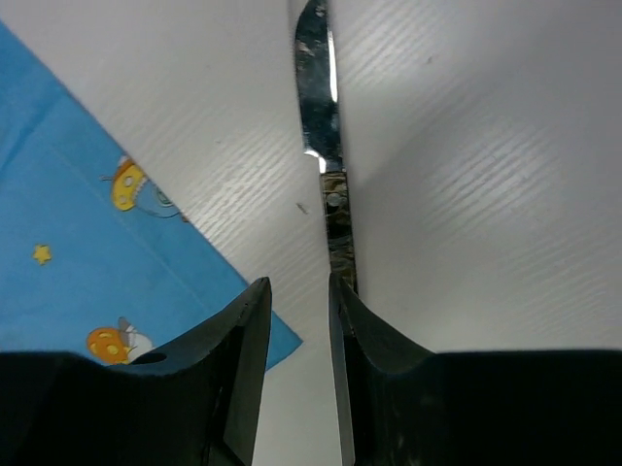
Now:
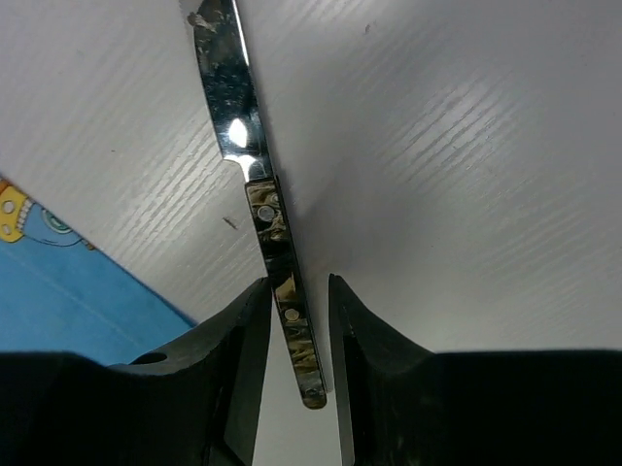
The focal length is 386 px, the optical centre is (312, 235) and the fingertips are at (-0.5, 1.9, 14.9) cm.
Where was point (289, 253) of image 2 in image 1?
[348, 236]
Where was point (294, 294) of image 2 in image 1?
[350, 272]
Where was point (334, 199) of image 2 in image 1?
[391, 194]
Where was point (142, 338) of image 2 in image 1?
[212, 304]
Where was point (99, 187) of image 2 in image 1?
[201, 171]
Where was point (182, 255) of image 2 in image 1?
[257, 233]
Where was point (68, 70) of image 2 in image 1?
[196, 78]
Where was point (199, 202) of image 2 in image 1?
[279, 189]
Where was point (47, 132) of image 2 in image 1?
[169, 124]
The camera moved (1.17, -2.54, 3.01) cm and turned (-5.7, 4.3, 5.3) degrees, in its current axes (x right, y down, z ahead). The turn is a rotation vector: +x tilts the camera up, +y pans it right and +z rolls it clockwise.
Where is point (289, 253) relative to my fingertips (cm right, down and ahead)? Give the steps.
Same point in image 1: (348, 236)
Lens distortion: small
Corrected for the turn = (348, 236) rotated by (5.7, -4.3, -5.3) degrees = (317, 196)
Shift in y = 196 - 253 = -57 px
Pixels from centre = 196 - 235 = -39 px
Depth = (focal length * move down - pixels from centre * move ahead) / shift = (386 * (-2.54) - (-39) * 3.01) / (-57) = (-980.44 - (-117.39)) / (-57) = -863.05 / (-57) = 15.1 cm
Right of the camera = (x - centre x) * depth / focal length = (289 - 312) * 15.1 / 386 = -0.9 cm
Down from the camera = (y - centre y) * depth / focal length = (253 - 235) * 15.1 / 386 = 0.7 cm
Offset = (right, down, depth) - fingertips = (-0.9, 0.7, 15.1) - (-0.5, 1.9, 14.9) = (-0.4, -1.2, 0.2) cm
Between the fingers? maybe
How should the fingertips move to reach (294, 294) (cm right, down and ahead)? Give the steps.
Same point in image 1: (350, 272)
Lens distortion: small
Corrected for the turn = (350, 272) rotated by (5.7, -4.3, -5.3) degrees = (322, 231)
Shift in y = 231 - 294 = -63 px
Pixels from centre = 231 - 235 = -4 px
Depth = (focal length * move down - pixels from centre * move ahead) / shift = (386 * (-2.54) - (-4) * 3.01) / (-63) = (-980.44 - (-12.04)) / (-63) = -968.4 / (-63) = 15.4 cm
Right of the camera = (x - centre x) * depth / focal length = (294 - 312) * 15.4 / 386 = -0.7 cm
Down from the camera = (y - centre y) * depth / focal length = (294 - 235) * 15.4 / 386 = 2.4 cm
Offset = (right, down, depth) - fingertips = (-0.7, 2.4, 15.4) - (-0.5, 1.9, 14.9) = (-0.2, 0.5, 0.5) cm
Between the fingers? yes
